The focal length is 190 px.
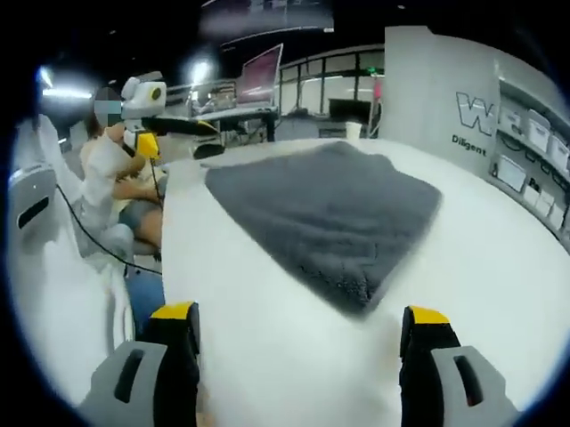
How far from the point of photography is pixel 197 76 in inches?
135.17

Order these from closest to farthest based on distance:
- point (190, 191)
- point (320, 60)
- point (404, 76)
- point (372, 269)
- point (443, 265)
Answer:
point (372, 269), point (443, 265), point (190, 191), point (404, 76), point (320, 60)

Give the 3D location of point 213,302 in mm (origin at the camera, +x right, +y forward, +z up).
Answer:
(-63, 126, -63)

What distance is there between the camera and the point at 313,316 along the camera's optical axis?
123 mm

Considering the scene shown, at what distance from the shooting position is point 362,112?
2497 millimetres

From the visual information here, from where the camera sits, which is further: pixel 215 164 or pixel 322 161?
pixel 215 164

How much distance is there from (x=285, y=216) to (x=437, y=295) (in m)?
0.175

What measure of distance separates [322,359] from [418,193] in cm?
30.0

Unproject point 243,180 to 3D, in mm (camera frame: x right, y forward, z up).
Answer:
(-83, 288, 66)

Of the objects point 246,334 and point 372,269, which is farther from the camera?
point 372,269

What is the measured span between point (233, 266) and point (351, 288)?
10.2 centimetres

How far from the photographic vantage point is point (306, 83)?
383.6cm

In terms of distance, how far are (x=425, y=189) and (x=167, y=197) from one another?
18.54 inches

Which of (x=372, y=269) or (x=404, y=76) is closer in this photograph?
(x=372, y=269)

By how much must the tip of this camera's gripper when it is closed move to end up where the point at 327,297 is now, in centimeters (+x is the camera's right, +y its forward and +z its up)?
(1.3, 0.9, -0.4)

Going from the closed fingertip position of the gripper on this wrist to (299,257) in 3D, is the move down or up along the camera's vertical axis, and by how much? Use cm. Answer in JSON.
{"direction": "up", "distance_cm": 2.5}

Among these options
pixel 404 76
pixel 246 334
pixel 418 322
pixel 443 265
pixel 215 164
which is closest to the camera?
pixel 418 322

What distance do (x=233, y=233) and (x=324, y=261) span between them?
10.7cm

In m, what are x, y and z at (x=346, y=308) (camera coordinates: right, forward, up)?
(0.039, 0.128, -0.066)

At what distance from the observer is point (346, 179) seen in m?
0.291

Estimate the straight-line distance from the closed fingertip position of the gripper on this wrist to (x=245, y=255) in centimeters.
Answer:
7.7

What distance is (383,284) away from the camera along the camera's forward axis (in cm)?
11.8

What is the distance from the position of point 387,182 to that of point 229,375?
0.337 metres

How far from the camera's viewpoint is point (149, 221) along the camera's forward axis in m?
0.553

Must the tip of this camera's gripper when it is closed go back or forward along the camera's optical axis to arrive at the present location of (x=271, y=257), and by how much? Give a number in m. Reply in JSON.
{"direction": "forward", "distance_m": 0.044}

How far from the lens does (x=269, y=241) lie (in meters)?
0.181

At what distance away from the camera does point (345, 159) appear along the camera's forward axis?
387 mm
